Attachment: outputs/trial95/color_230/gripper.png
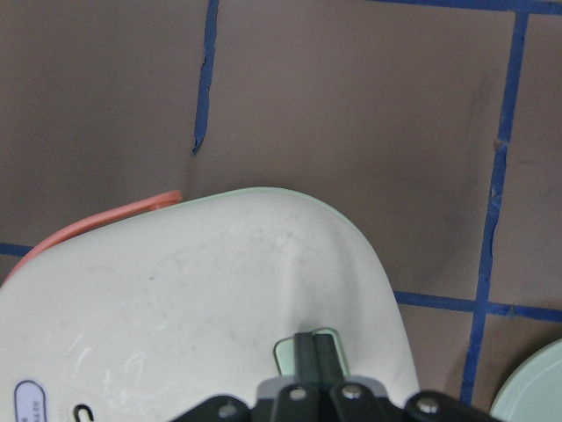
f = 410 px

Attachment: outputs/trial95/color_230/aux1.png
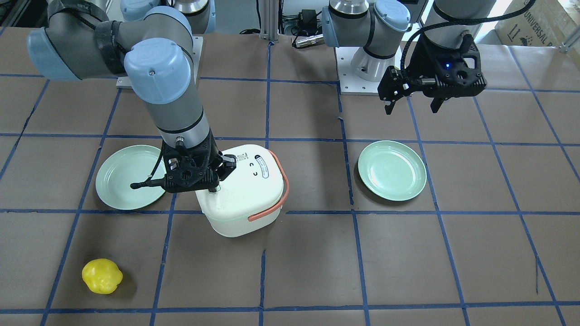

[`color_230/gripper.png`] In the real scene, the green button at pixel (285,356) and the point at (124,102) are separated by 274 millimetres, point to point.
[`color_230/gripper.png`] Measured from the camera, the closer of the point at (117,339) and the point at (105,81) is the point at (117,339).
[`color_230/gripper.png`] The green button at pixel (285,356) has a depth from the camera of 154 millimetres.
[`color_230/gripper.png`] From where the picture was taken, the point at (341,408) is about 107 millimetres away.
